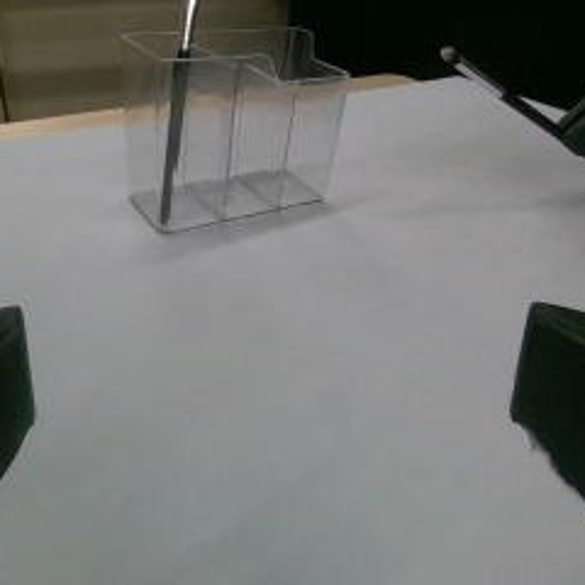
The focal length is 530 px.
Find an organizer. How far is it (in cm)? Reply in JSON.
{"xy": [264, 106], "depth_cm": 29.9}
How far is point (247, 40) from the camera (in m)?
0.336
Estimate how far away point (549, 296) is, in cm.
29.5
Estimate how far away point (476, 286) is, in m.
0.298
